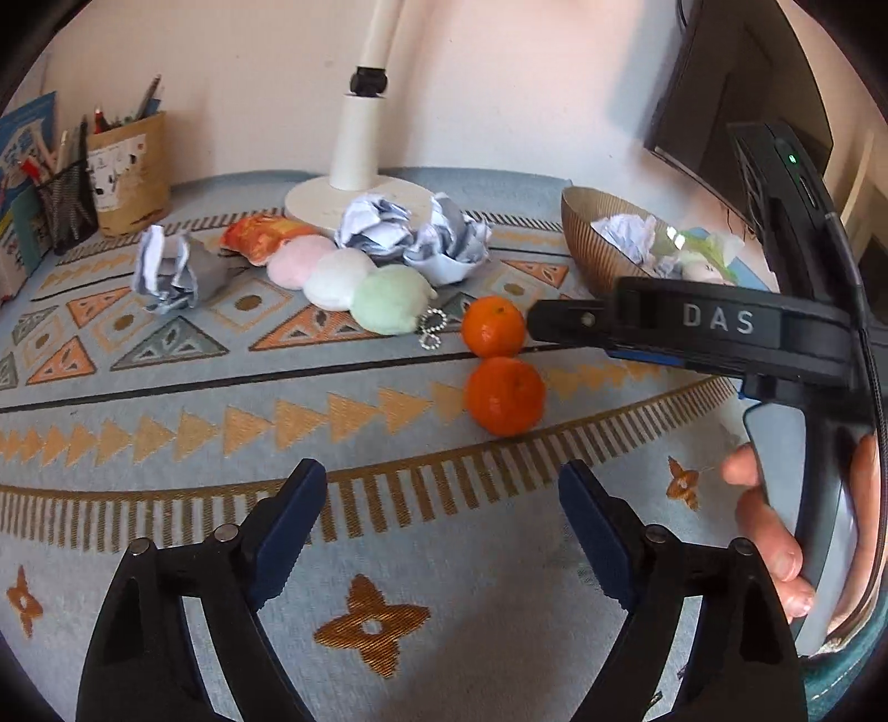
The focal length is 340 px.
**Which way should the wrist shift in the image, left or right, to go from hovering above the orange plush at (x=254, y=236) to hovering above the pastel plush at (x=393, y=296)?**
right

**Sweeping the gripper from the image's right edge toward its left edge, which object does it meet first, the pastel plush at (x=393, y=296) or the orange plush at (x=254, y=236)?**
the pastel plush

**By the rule that equal-sized things look smaller with distance, which of two equal-sized objects at these positions would seem largest, the white desk lamp or the pastel plush at (x=393, y=296)?**
the pastel plush

**Making a collage where they overlap and the real depth order is kept, which of the pastel plush at (x=393, y=296) or the white desk lamp goes behind?**
the white desk lamp

